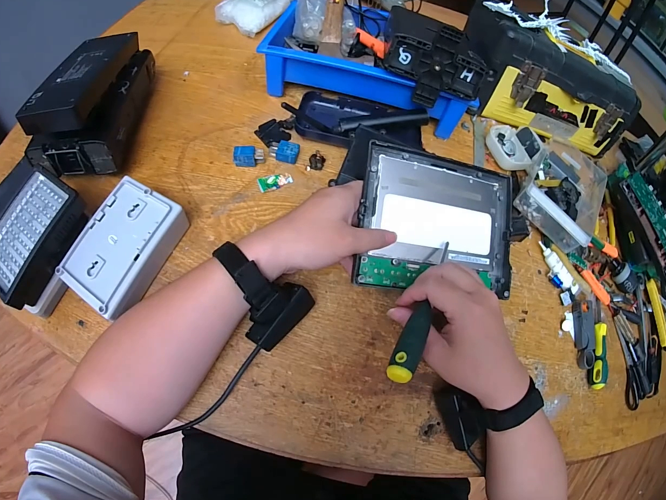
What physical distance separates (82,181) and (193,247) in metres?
0.193

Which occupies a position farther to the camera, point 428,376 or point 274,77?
point 274,77

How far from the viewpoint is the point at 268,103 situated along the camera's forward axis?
17.13 inches

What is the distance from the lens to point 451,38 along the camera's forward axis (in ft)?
1.012

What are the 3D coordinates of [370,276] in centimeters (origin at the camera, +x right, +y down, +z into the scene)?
(3.7, 2.7, 32.9)

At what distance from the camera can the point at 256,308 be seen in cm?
28.5

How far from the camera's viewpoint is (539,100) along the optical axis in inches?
16.69

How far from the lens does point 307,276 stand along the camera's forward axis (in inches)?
13.56

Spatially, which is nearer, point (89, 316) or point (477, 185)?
point (89, 316)

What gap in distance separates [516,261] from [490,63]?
0.288 meters

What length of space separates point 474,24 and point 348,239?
45.2 centimetres

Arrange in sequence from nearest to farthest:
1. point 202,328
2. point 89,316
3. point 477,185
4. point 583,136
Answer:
point 202,328 → point 89,316 → point 477,185 → point 583,136

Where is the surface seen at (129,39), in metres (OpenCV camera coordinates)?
(-0.271, -0.274, 0.313)

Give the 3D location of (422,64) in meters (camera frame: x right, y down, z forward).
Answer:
(0.113, -0.221, 0.347)

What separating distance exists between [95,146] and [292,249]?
25.4cm

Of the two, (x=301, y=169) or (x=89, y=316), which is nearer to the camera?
(x=89, y=316)

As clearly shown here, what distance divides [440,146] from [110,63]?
1.516 feet

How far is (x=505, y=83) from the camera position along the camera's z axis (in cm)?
41.2

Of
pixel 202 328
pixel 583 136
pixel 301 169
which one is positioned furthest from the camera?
pixel 583 136

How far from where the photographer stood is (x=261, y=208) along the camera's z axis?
0.369 metres

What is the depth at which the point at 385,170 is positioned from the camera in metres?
0.340

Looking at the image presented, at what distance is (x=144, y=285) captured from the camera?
0.296 meters

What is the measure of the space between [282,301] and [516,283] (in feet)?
0.941
